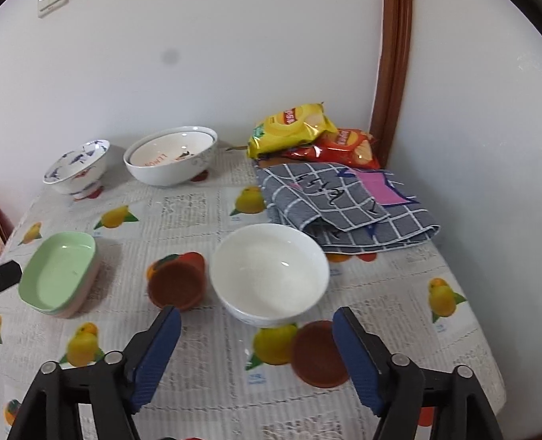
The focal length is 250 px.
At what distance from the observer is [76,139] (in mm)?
462

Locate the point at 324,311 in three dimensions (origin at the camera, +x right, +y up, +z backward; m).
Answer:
(0.064, -0.106, -0.269)

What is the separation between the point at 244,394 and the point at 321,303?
0.453ft

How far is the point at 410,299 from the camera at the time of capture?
0.279 meters

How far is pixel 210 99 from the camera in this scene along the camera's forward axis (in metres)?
0.512

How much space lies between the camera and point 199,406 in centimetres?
17.9

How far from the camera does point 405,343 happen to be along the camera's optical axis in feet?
0.762

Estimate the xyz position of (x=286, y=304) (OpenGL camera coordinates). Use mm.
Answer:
(18, -93, -258)

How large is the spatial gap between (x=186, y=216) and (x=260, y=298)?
198 millimetres

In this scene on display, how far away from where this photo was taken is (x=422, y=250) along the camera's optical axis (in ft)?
1.127

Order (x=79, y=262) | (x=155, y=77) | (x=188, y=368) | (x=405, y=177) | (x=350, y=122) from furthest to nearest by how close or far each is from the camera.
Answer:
(x=350, y=122), (x=405, y=177), (x=155, y=77), (x=79, y=262), (x=188, y=368)

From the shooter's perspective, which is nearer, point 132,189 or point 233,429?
point 233,429

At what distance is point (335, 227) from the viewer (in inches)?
13.49

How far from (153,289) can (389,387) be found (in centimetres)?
26.0

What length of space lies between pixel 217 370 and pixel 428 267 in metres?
0.330

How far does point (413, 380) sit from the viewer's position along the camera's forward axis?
0.187 ft

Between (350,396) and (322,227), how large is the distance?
22.1 centimetres

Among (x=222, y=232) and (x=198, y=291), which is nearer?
(x=198, y=291)

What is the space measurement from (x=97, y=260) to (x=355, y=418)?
14.74 inches

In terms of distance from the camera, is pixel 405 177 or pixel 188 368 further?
pixel 405 177

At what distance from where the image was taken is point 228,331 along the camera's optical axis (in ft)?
0.807

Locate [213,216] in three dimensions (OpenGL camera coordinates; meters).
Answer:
(-0.091, 0.006, -0.385)

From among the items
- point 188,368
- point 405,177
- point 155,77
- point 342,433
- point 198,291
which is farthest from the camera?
point 405,177
